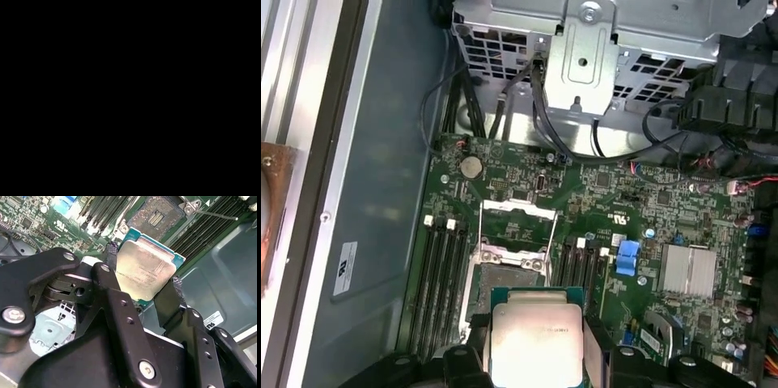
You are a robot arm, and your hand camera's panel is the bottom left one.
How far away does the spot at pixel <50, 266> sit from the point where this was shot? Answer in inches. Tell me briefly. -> 3.5in or so.
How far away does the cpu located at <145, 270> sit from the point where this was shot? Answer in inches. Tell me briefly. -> 5.7in or so.
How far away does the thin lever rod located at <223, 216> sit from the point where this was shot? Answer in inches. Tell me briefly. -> 10.1in or so.
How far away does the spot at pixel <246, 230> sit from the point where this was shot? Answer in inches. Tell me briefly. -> 10.2in or so.
